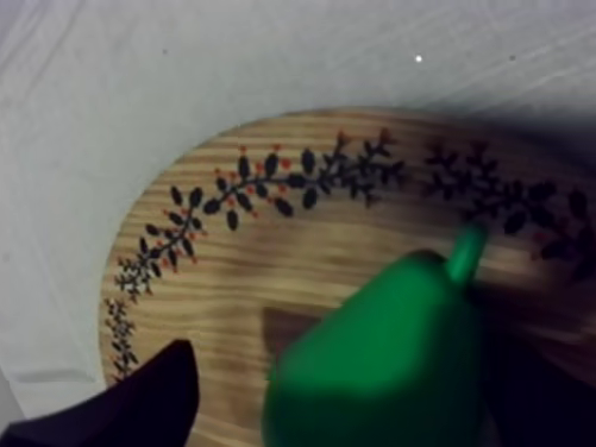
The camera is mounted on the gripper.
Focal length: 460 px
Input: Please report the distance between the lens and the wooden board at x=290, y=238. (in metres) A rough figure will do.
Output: 0.16 metres
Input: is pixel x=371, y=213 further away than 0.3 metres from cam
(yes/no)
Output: No
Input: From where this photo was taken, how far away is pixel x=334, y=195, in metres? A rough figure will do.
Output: 0.15 metres
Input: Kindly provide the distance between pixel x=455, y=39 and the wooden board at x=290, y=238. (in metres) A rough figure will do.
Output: 0.09 metres
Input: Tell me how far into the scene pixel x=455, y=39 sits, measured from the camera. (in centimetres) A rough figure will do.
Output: 13 centimetres
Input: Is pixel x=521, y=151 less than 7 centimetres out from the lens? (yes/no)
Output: No
